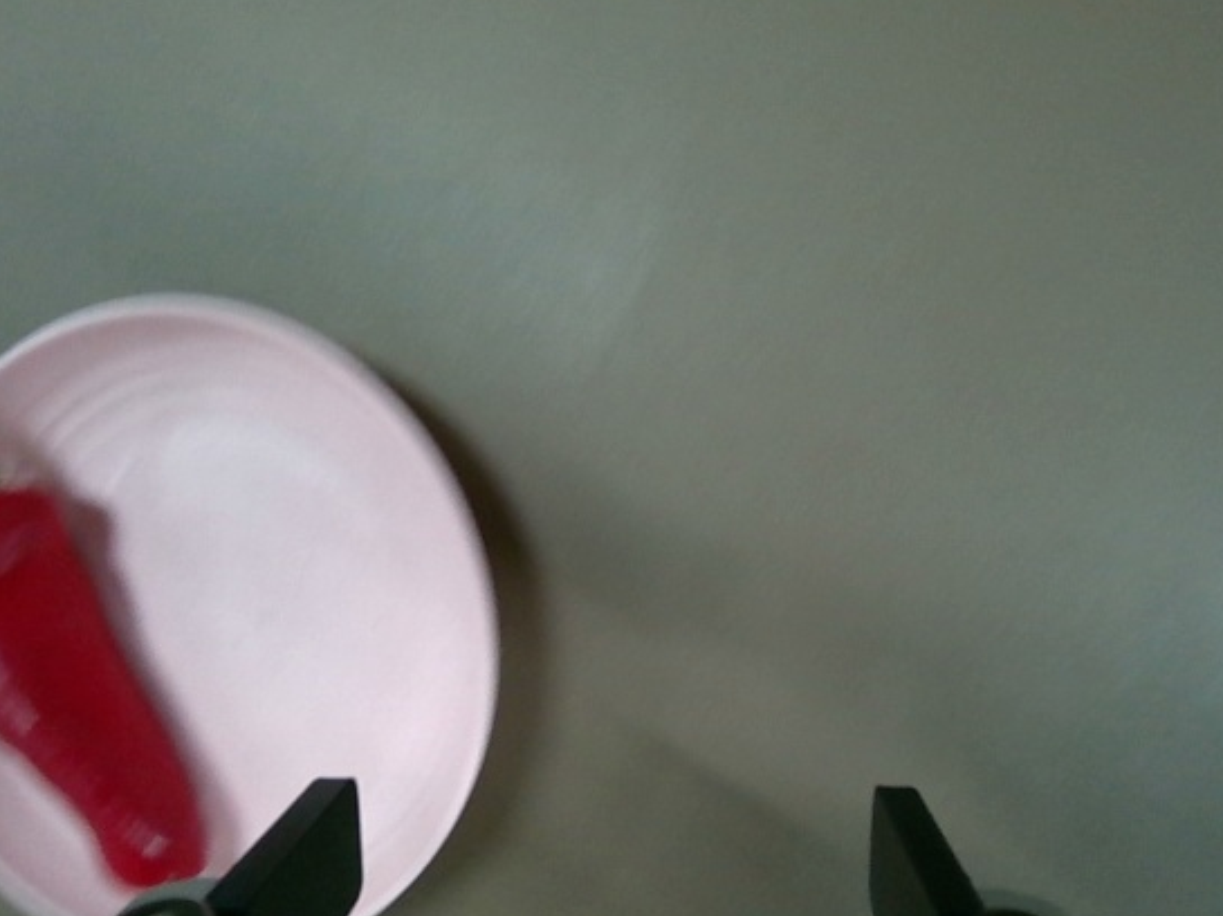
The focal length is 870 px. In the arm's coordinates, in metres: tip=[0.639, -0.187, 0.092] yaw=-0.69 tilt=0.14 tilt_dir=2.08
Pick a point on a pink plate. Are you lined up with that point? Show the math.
Pink plate: at (272, 519)
Where the gripper would land: (679, 699)
Error right in the image ~ -0.126 m
Error up in the image ~ 0.057 m
Image right, in the arm's axes = (cos(yaw), sin(yaw)) = (cos(-0.69), sin(-0.69)) = (0.771, -0.637)
Image up, in the arm's axes = (-sin(yaw), cos(yaw)) = (0.637, 0.771)
Move = error right * image right + error up * image up = -0.126 * (0.771, -0.637) + 0.057 * (0.637, 0.771) = (-0.061, 0.124) m
Target = tip + move = (0.639, -0.187) + (-0.061, 0.124) = (0.578, -0.063) m
Length of the move = sqrt((-0.061)**2 + 0.124**2) = 0.138 m
Lined up (within 0.02 m)? 0.138 >= 0.02, so no
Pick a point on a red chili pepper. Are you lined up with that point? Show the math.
Red chili pepper: at (43, 670)
Where the gripper would land: (679, 699)
Error right in the image ~ -0.180 m
Error up in the image ~ 0.016 m
Image right, in the arm's axes = (cos(yaw), sin(yaw)) = (cos(-0.69), sin(-0.69)) = (0.771, -0.637)
Image up, in the arm's axes = (-sin(yaw), cos(yaw)) = (0.637, 0.771)
Move = error right * image right + error up * image up = -0.180 * (0.771, -0.637) + 0.016 * (0.637, 0.771) = (-0.129, 0.127) m
Target = tip + move = (0.639, -0.187) + (-0.129, 0.127) = (0.510, -0.060) m
Length of the move = sqrt((-0.129)**2 + 0.127**2) = 0.181 m
Lined up (within 0.02 m)? 0.181 >= 0.02, so no
